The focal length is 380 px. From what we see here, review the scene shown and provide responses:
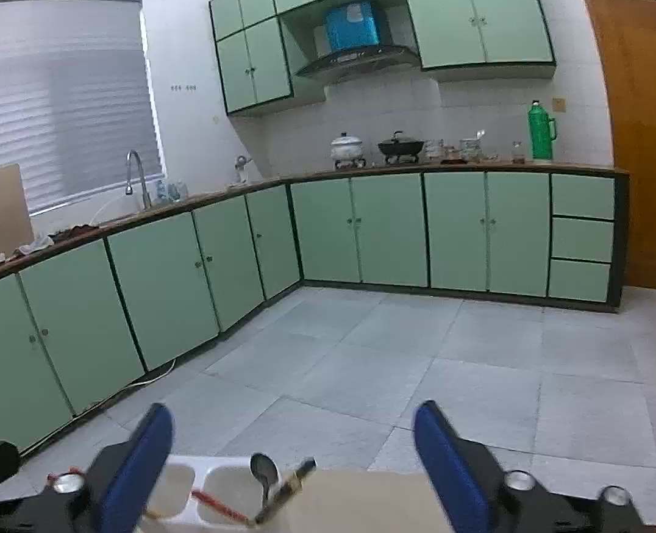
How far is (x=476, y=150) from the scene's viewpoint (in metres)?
1.94

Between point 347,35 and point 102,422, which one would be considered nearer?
point 102,422

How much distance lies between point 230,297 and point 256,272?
266 mm

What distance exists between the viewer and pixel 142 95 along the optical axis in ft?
6.73

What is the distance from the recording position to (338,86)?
2.65m

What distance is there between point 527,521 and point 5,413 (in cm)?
165.2

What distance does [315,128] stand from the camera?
286.3 cm

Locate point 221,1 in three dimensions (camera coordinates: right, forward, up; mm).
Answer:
(-776, 2355, 2150)

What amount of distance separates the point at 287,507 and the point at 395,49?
226.9 cm

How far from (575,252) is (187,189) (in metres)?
2.43

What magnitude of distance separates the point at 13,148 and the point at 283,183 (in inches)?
67.92

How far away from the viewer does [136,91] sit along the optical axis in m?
2.01

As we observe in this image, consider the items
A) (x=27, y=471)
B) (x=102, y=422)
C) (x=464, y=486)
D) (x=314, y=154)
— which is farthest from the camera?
(x=314, y=154)

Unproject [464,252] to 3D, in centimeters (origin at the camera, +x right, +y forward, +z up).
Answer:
(78.8, 206.1, 9.4)

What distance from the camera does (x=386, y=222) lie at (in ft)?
7.42

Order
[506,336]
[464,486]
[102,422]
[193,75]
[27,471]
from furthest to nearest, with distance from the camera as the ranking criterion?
[193,75]
[506,336]
[102,422]
[27,471]
[464,486]

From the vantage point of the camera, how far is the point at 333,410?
1.32 meters

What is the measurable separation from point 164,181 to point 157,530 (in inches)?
92.71

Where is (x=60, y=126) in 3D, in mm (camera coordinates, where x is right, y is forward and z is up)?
(-1461, 1599, 839)

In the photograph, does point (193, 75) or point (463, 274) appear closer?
point (463, 274)

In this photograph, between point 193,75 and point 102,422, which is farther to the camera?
point 193,75

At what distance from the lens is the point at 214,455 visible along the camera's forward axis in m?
1.12

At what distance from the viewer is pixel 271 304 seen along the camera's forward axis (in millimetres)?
2434
